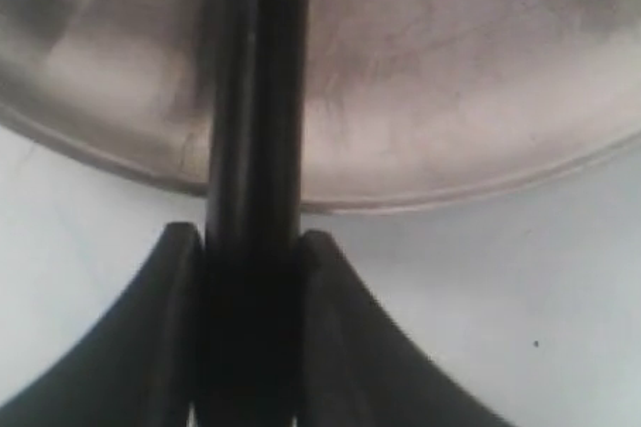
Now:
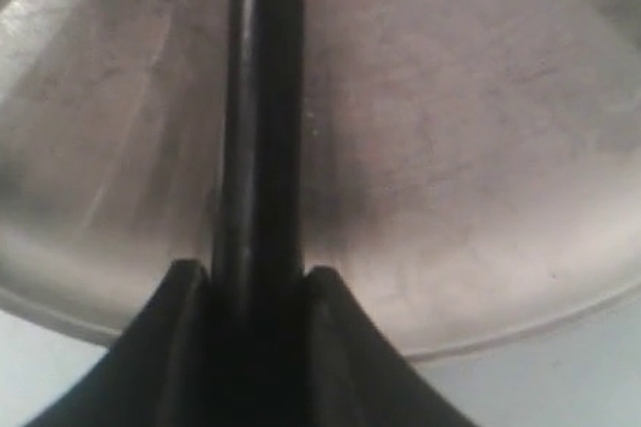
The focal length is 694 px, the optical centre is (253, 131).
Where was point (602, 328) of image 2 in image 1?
[569, 197]
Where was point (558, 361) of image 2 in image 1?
[528, 226]
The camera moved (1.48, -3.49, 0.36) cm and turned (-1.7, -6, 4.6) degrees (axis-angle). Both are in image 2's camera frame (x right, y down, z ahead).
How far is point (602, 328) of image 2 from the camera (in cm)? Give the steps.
Same point in image 1: (569, 197)
Lens distortion: small
Corrected for the turn = (569, 197) rotated by (1.7, 6, -4.6) degrees = (664, 149)
Parallax in y = 149 - 328 = -179 px
Pixels from centre = 149 - 131 = 18 px
Depth = (focal length * move down - pixels from centre * move ahead) / parallax = (694 * (-3.49) - 18 * 0.36) / (-179) = (-2422.06 - 6.48) / (-179) = -2428.54 / (-179) = 13.6 cm
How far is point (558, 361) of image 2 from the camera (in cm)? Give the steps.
Same point in image 1: (528, 226)
Lens distortion: small
Corrected for the turn = (528, 226) rotated by (1.7, 6, -4.6) degrees = (621, 183)
Parallax in y = 183 - 361 = -178 px
Pixels from centre = 183 - 131 = 52 px
Depth = (focal length * move down - pixels from centre * move ahead) / parallax = (694 * (-3.49) - 52 * 0.36) / (-178) = (-2422.06 - 18.72) / (-178) = -2440.78 / (-178) = 13.7 cm
